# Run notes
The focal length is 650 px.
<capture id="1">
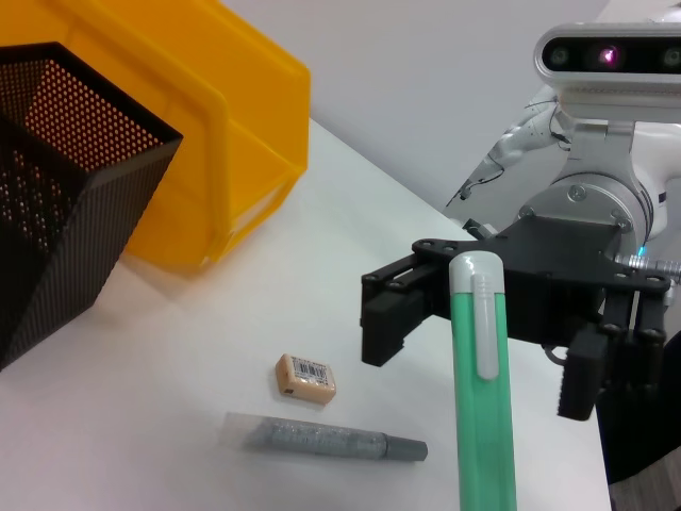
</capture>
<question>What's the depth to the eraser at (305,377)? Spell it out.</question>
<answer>fourteen inches</answer>
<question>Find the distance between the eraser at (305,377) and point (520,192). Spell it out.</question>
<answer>ninety-five inches</answer>
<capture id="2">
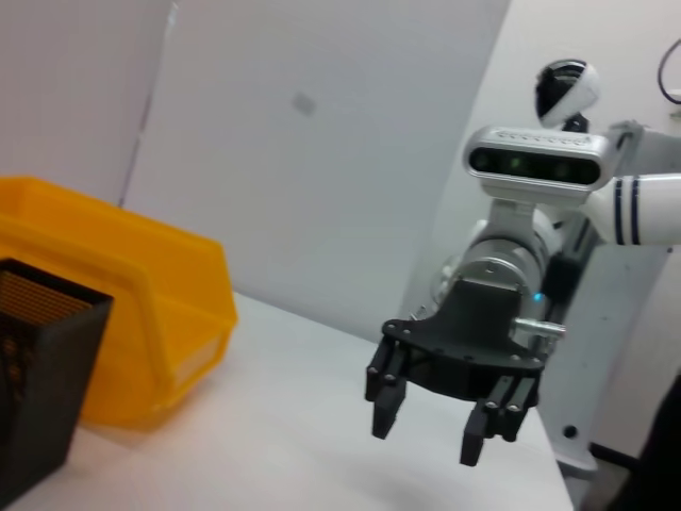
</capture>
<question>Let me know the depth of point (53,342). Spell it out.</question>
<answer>thirteen inches</answer>
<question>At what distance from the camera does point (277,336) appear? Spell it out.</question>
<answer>twenty-nine inches</answer>
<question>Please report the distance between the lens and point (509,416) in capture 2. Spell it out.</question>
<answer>fifteen inches</answer>
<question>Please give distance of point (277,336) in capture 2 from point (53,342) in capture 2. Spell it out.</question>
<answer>seventeen inches</answer>
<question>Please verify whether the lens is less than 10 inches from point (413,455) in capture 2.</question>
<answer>no</answer>
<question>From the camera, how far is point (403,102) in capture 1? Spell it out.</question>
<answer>twenty-nine inches</answer>
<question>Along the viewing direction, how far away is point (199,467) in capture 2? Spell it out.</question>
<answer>seventeen inches</answer>
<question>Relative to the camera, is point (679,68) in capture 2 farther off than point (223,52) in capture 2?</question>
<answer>yes</answer>
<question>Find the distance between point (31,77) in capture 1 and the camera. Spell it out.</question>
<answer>eleven inches</answer>
